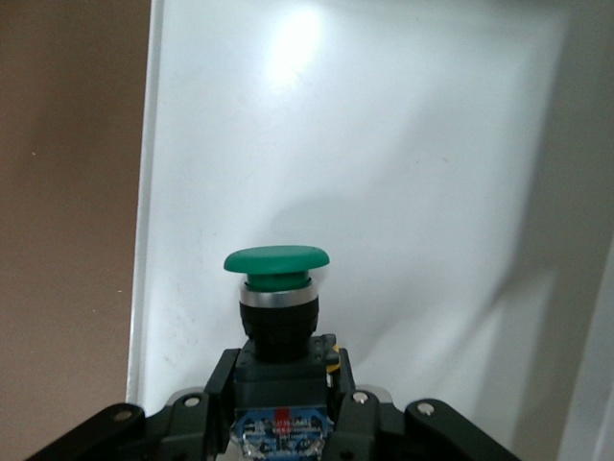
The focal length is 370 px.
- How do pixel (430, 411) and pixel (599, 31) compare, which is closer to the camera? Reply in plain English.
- Pixel (430, 411) is the nearer one.
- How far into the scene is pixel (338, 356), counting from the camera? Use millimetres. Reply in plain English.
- 140 millimeters or so.
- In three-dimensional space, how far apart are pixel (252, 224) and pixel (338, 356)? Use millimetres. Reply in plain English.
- My estimate is 73 millimeters.
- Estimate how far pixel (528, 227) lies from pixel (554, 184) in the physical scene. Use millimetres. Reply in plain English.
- approx 23 millimeters
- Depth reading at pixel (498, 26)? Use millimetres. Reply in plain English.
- Its depth is about 162 millimeters.
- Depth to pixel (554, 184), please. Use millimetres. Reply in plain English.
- Close to 172 millimeters.
